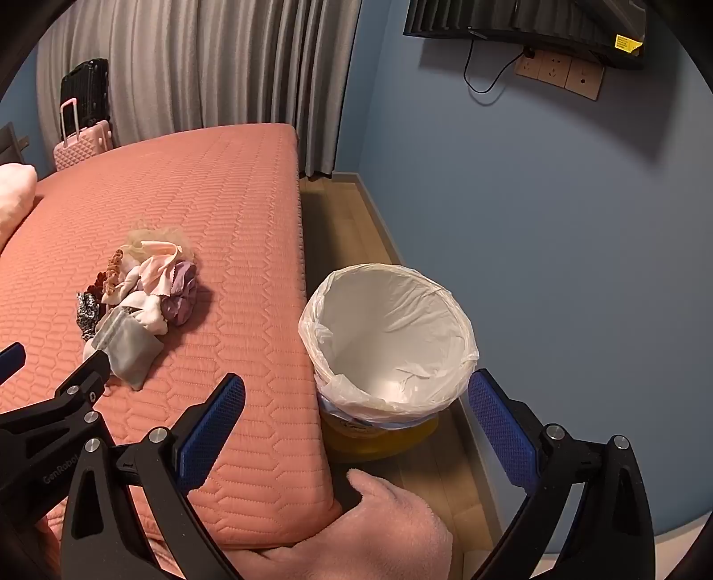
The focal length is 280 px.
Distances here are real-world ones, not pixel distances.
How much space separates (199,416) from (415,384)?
48.6 cm

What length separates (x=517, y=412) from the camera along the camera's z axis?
0.250 ft

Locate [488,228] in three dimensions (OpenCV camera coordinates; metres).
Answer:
(0.347, -0.191, 0.662)

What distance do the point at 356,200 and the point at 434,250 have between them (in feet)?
2.797

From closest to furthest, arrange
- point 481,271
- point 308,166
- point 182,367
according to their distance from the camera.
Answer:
point 182,367 → point 481,271 → point 308,166

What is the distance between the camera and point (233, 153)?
750mm

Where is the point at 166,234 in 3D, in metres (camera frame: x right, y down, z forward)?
(-0.325, -0.112, 0.378)

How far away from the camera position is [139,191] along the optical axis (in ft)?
1.796

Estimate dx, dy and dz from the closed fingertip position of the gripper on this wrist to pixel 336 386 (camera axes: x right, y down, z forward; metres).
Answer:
(-0.025, 0.058, 0.163)

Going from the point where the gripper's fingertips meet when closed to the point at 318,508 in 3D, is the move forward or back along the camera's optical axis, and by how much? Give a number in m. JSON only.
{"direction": "forward", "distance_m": 0.106}

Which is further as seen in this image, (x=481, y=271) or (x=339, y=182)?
(x=339, y=182)

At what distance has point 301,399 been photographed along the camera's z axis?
30.9cm

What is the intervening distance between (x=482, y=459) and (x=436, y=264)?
0.671 meters

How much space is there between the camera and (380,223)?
138.4cm

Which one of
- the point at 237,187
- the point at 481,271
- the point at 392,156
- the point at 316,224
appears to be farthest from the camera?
the point at 316,224

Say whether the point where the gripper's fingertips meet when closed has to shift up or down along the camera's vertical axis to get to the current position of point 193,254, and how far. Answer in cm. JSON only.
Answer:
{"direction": "up", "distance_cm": 11.0}

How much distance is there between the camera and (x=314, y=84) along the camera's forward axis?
123.6 cm

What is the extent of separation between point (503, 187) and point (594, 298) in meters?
0.353

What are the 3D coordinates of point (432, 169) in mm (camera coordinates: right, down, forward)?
(265, -468, 891)

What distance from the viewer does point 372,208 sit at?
4.866 ft

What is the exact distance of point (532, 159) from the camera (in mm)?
469

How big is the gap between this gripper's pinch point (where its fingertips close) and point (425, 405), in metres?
0.204

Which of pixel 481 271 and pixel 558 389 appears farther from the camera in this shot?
pixel 481 271

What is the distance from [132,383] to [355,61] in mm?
1787

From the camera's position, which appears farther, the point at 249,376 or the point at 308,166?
the point at 308,166

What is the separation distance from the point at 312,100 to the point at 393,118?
57.0 centimetres

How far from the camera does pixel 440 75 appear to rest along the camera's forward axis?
0.705 metres
